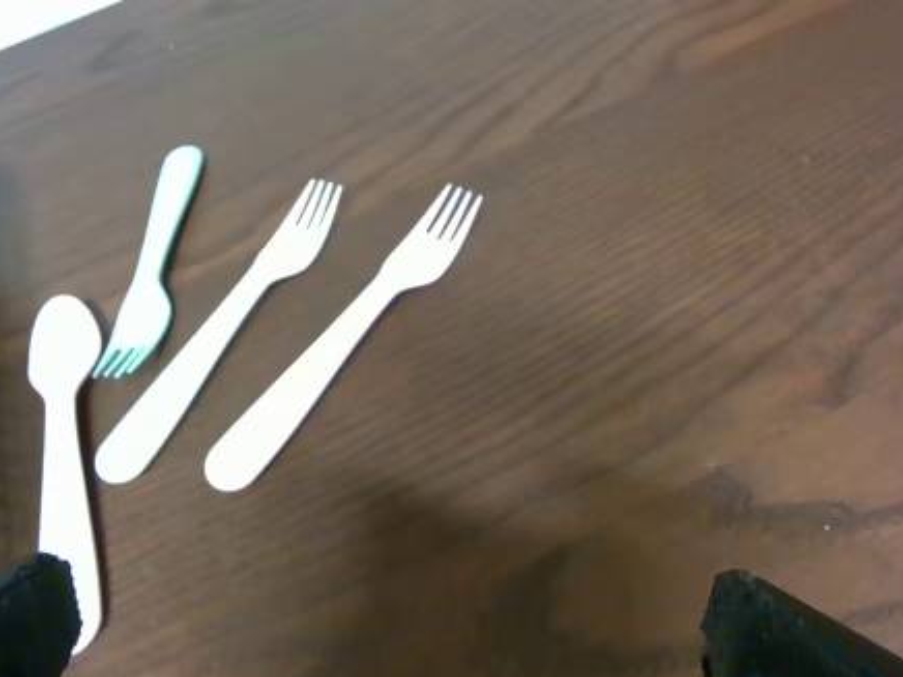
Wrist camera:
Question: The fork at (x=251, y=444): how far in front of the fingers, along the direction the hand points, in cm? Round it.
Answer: Something like 15 centimetres.

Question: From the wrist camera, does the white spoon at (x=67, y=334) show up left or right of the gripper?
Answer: For the white spoon at (x=67, y=334), it's left.

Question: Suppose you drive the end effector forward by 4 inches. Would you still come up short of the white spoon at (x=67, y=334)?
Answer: Yes.

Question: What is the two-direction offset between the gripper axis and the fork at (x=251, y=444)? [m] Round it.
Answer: To center the fork at (x=251, y=444) on the tool axis, the gripper moves 0.05 metres to the left and 0.06 metres down.

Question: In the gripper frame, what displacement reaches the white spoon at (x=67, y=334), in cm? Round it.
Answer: Move the gripper 15 centimetres to the left, 4 centimetres down and 21 centimetres forward.

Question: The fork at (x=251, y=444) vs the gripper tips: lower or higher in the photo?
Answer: In the photo, the fork at (x=251, y=444) appears higher than the gripper tips.

